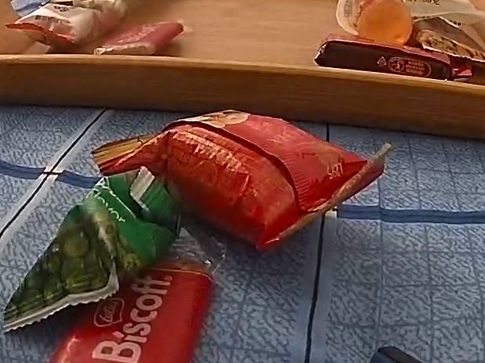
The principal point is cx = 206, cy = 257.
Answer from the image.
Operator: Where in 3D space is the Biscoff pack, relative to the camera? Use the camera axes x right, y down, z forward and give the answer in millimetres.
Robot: (-14, 33, 148)
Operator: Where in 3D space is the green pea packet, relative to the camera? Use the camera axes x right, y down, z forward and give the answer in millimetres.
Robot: (-26, 11, 158)
